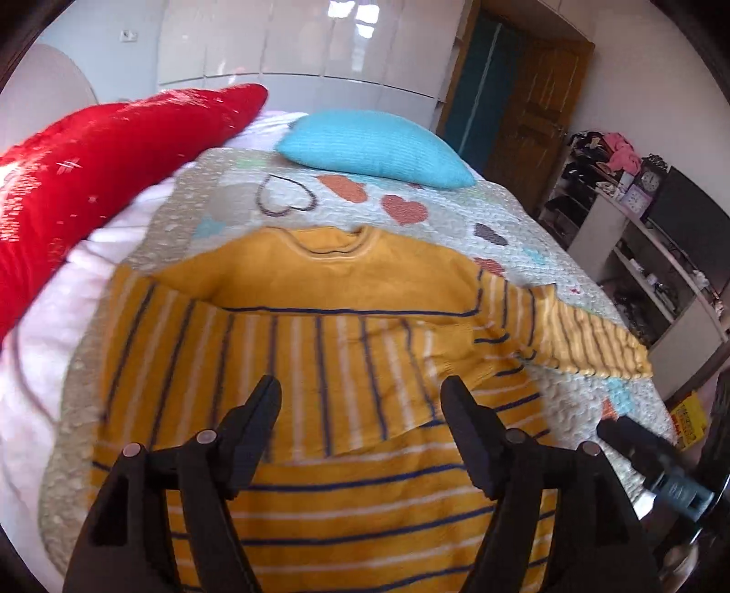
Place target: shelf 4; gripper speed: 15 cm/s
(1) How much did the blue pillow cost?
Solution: The photo can't show what the blue pillow cost.
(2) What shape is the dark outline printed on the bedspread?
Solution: It is a heart shape.
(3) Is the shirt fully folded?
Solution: No, only partly folded
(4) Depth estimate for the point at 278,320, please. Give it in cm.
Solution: 24.6
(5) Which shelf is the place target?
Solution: Shelf 4
